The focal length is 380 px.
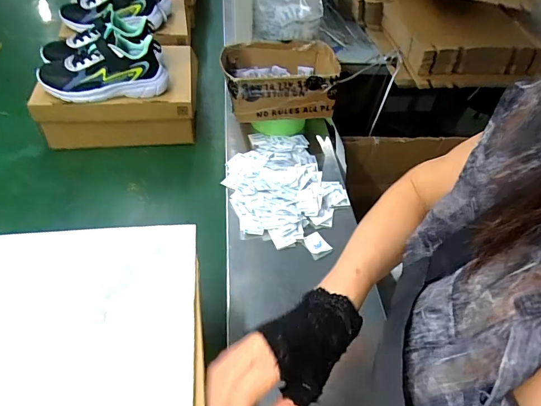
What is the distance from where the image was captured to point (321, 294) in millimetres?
344

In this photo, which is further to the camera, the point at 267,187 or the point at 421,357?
the point at 267,187

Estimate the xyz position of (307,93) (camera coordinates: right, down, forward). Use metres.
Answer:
(0.077, -0.228, 0.780)

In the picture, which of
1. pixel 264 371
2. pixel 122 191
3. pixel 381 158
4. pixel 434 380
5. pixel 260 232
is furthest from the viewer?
pixel 381 158

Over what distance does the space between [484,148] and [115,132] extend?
72.4 cm

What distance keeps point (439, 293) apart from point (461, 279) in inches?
0.78

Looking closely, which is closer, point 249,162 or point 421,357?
point 421,357

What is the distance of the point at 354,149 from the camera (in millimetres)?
1142

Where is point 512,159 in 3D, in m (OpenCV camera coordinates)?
(0.158, -0.028, 0.237)

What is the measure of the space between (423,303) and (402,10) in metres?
1.002

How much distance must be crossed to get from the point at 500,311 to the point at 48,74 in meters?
0.817

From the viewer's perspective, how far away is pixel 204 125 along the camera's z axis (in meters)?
0.923

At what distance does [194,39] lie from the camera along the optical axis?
3.914 feet

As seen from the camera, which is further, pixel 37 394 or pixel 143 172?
pixel 143 172

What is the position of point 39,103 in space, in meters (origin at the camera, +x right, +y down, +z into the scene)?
(-0.442, -0.191, 0.741)

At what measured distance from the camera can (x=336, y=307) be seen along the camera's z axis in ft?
1.078

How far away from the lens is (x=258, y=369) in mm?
286

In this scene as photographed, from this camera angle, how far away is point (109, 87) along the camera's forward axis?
2.427ft

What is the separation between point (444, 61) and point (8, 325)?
1090 mm

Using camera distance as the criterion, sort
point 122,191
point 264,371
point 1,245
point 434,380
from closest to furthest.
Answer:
point 434,380 < point 264,371 < point 1,245 < point 122,191

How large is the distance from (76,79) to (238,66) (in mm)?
344

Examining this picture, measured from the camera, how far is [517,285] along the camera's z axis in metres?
0.198

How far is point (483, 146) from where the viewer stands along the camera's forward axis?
292 mm
